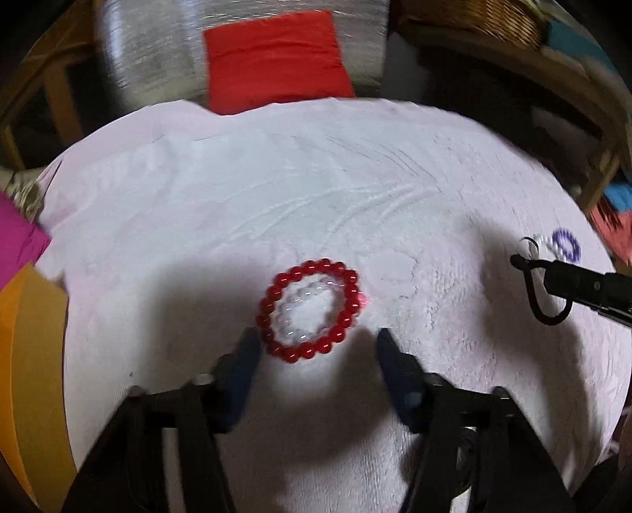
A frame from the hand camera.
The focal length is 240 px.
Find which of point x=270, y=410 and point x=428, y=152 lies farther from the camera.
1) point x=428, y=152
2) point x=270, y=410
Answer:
1
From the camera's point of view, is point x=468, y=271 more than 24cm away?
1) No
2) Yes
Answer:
1
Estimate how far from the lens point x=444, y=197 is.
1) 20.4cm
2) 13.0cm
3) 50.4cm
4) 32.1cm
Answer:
1
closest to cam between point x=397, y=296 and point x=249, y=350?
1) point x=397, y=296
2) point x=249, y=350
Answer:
2
